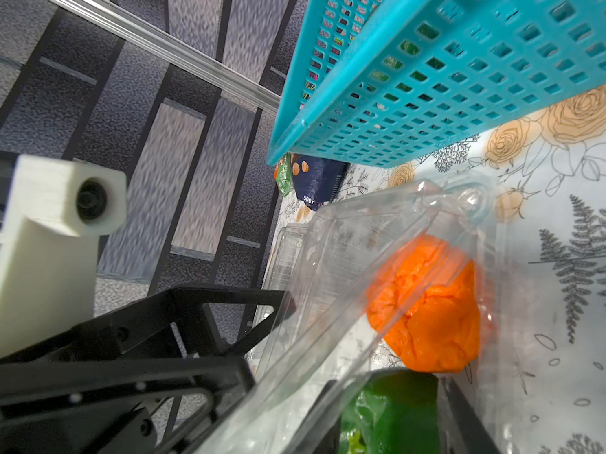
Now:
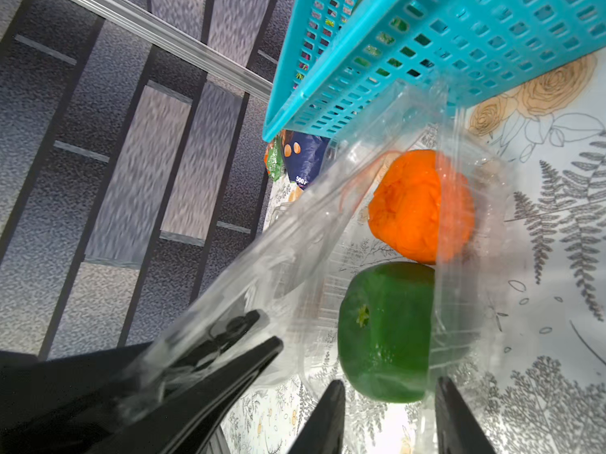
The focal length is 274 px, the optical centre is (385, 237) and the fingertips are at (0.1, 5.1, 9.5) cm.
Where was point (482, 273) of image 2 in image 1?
[503, 322]
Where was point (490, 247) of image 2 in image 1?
[513, 290]
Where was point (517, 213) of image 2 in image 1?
[544, 254]
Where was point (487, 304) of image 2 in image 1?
[509, 358]
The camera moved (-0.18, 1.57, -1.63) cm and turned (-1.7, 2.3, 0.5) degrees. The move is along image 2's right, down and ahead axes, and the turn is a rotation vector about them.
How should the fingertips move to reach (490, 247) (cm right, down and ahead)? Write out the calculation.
Same point in image 1: (513, 290)
Lens distortion: small
Without the rotation = (513, 290) rotated by (1.7, -2.3, -0.5) degrees = (500, 280)
Parallax in y = 280 − 247 = 33 px
Pixels from centre = 280 − 237 = 43 px
Depth = (focal length × move down − pixels from centre × move ahead) ÷ parallax = (274 × 1.57 − 43 × (-1.63)) ÷ 33 = (430.18 − (-70.09)) ÷ 33 = 500.27 ÷ 33 = 15.2 cm
Right of the camera = (x − centre x) × depth ÷ focal length = (490 − 385) × 15.2 ÷ 274 = 5.8 cm
Down from the camera = (y − centre y) × depth ÷ focal length = (247 − 237) × 15.2 ÷ 274 = 0.6 cm
From the fingertips = (right, down, depth) − fingertips = (5.8, 0.6, 15.2) − (0.1, 5.1, 9.5) = (5.7, -4.5, 5.7) cm
Between the fingers? no
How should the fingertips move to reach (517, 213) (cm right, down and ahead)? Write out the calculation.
Same point in image 1: (544, 254)
Lens distortion: small, but non-square pixels can throw off triangulation
Estimated depth ≈ 15.2 cm
Right of the camera = (x − centre x) × depth ÷ focal length = (517 − 385) × 15.2 ÷ 274 = 7.3 cm
Down from the camera = (y − centre y) × depth ÷ focal length = (213 − 237) × 15.2 ÷ 274 = -1.3 cm
From the fingertips = (right, down, depth) − fingertips = (7.3, -1.3, 15.2) − (0.1, 5.1, 9.5) = (7.2, -6.4, 5.7) cm
Between the fingers? no
